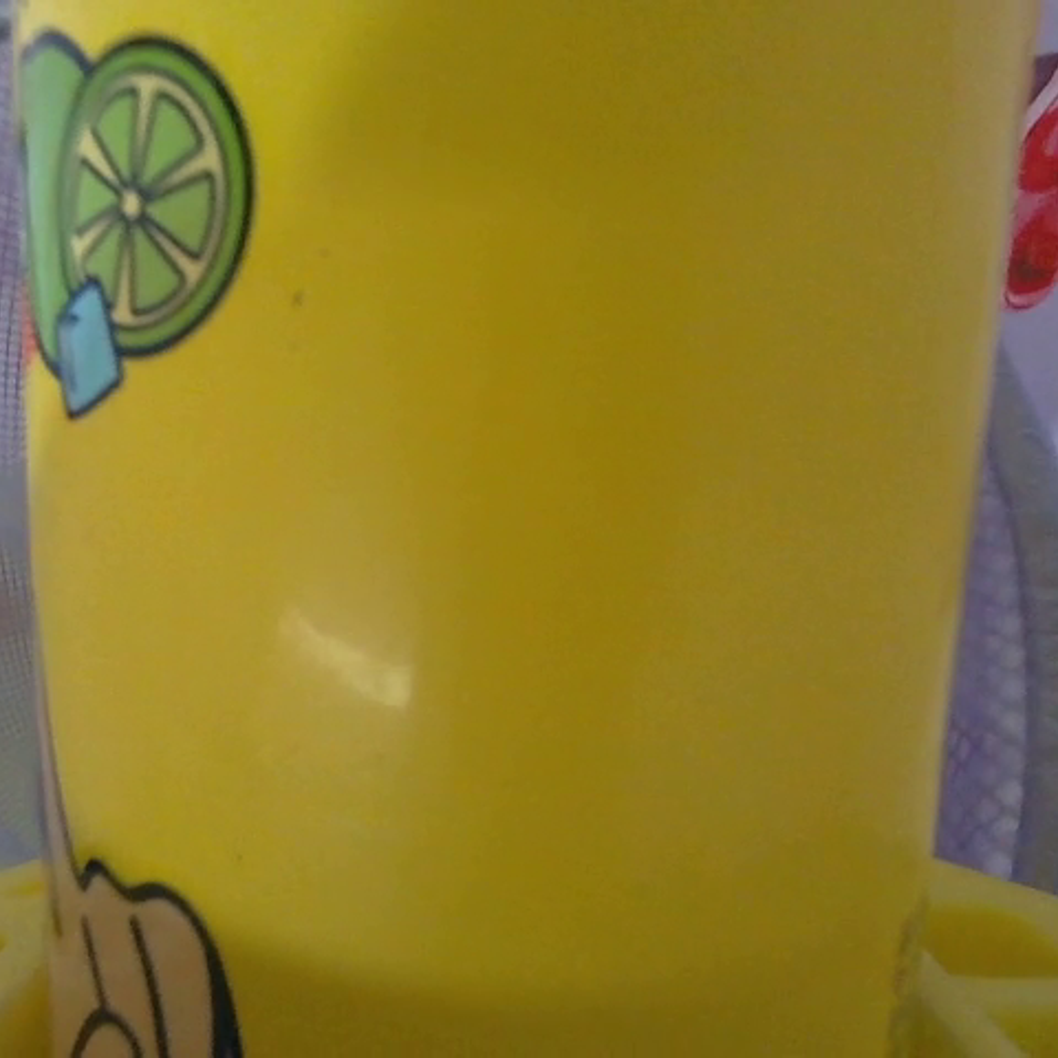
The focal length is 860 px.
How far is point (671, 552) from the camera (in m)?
0.049
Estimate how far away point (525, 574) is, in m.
0.049
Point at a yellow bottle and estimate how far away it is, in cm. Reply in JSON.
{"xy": [508, 530], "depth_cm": 4.8}
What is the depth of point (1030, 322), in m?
0.278
